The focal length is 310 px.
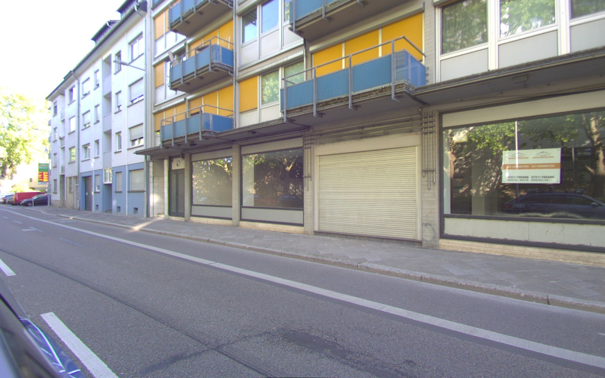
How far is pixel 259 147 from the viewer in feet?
40.7

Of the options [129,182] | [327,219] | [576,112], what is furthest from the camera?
[129,182]

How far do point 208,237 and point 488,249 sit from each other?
8205 millimetres

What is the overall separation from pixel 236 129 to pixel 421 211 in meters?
7.06

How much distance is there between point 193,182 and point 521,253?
45.2 feet

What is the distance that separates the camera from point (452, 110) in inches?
301

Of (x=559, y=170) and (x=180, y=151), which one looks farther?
(x=180, y=151)

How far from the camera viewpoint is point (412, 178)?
832 cm

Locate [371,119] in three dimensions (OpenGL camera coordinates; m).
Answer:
(2.11, 1.90, -9.00)

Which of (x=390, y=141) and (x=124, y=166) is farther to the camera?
(x=124, y=166)

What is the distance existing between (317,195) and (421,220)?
137 inches

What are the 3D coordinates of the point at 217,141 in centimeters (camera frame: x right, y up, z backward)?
(-344, 192, -1341)

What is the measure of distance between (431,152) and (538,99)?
233 cm

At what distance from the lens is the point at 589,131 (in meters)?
8.19

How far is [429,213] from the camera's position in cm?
791

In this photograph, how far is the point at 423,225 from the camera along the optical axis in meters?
8.05

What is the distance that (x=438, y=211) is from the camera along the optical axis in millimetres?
7765

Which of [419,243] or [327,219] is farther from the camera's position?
[327,219]

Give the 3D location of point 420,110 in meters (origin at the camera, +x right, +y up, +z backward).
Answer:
(3.15, 1.93, -8.08)

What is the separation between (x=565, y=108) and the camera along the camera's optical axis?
627 cm

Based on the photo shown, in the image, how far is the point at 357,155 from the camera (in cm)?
941

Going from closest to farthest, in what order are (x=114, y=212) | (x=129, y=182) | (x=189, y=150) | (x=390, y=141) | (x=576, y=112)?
(x=576, y=112), (x=390, y=141), (x=189, y=150), (x=129, y=182), (x=114, y=212)

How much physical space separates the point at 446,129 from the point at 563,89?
7.78ft
